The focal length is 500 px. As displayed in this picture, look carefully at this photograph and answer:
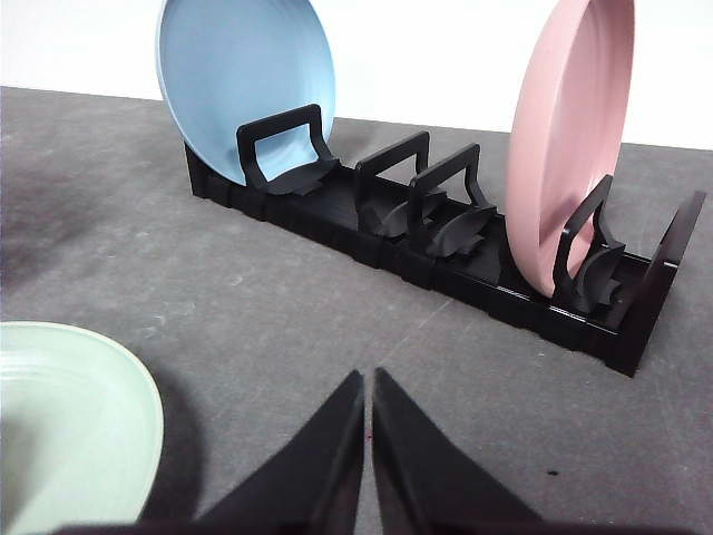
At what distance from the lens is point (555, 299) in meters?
0.32

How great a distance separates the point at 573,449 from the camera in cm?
25.6

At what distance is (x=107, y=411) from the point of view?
0.25 m

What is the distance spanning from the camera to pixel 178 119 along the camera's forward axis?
40.0 centimetres

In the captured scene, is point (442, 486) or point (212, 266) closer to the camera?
point (442, 486)

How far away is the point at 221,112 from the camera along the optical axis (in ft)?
1.48

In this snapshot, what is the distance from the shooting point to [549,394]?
28.8cm

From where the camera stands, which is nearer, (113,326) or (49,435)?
(49,435)

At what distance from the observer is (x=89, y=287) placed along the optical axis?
35.7 centimetres

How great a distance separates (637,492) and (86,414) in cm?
27.0

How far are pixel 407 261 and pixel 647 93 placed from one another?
1.523 ft

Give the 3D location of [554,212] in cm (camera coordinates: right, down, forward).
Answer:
(13.8, -3.9, 37.0)

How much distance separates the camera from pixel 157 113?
27.81 inches

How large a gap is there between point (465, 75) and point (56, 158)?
1.639 feet

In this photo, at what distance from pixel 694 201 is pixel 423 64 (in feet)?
1.39

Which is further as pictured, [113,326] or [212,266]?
[212,266]

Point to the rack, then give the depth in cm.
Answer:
(446, 246), 37.9 cm

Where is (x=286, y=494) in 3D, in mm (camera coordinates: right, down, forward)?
(-11, 33, 73)
